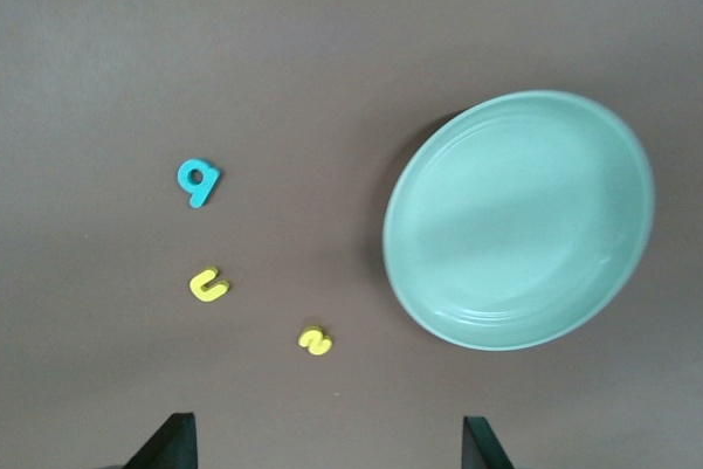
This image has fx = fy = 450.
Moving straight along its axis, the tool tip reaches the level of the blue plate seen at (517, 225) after 7.7 in.
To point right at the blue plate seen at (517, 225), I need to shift 5.2 in to the right and 2.6 in up.
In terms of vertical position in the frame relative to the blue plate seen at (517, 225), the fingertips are further down.
